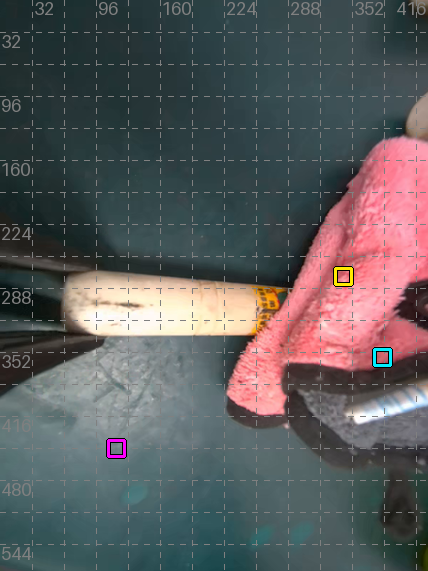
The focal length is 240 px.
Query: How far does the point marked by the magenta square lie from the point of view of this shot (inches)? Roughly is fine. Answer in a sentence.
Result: From where the picture was taken, the point marked by the magenta square is about 4 inches away.
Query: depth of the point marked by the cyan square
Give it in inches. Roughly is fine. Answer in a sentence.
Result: From where the picture was taken, the point marked by the cyan square is about 3 inches away.
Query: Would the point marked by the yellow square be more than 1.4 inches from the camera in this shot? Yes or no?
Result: yes
